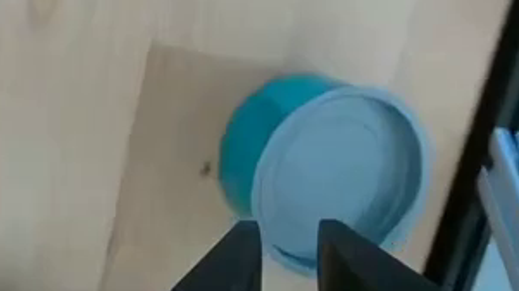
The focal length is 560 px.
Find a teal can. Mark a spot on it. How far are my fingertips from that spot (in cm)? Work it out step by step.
Where the fingertips would meet: pixel (282, 244), depth: about 11.0 cm
Teal can: pixel (323, 152), depth: about 17.4 cm
Ahead = object depth - fingertip depth = 17.4 - 11.0 = 6.4 cm
Right of the fingertips: about 1.9 cm
Down from the fingertips: about -1.7 cm
Straight-line distance = sqrt(ahead^2 + right^2 + down^2) = sqrt(6.4^2 + 1.9^2 + (-1.7)^2) = 6.9 cm
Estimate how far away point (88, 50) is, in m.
0.172
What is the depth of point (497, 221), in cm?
23.0
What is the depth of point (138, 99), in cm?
18.2
